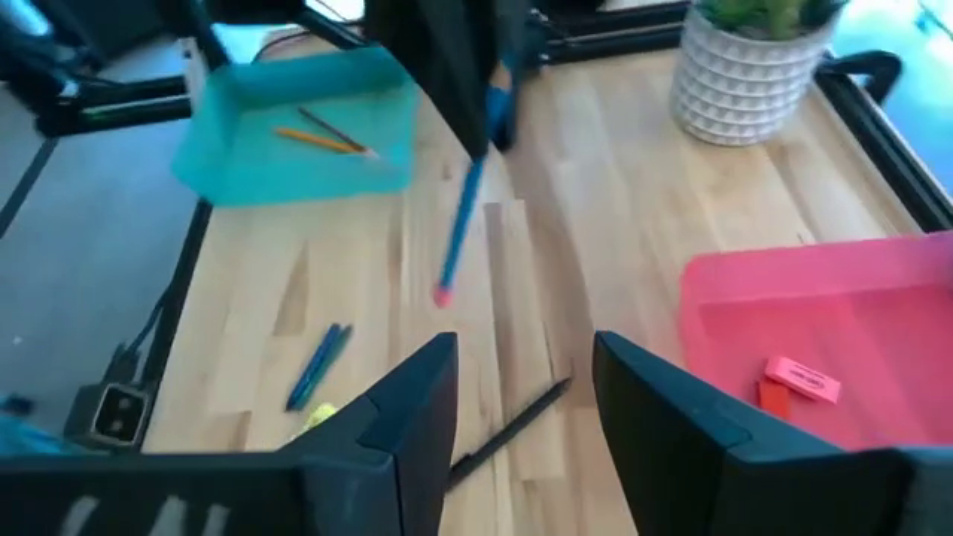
Query: If this photo were mirrored left to right, would the blue pen located at [316, 362] end up on the right half?
Result: yes
Query: Counting the blue pencil located at [498, 94] and the blue pen located at [316, 362], how many lie further right in the image than the blue pen located at [316, 362]: none or one?
Result: one
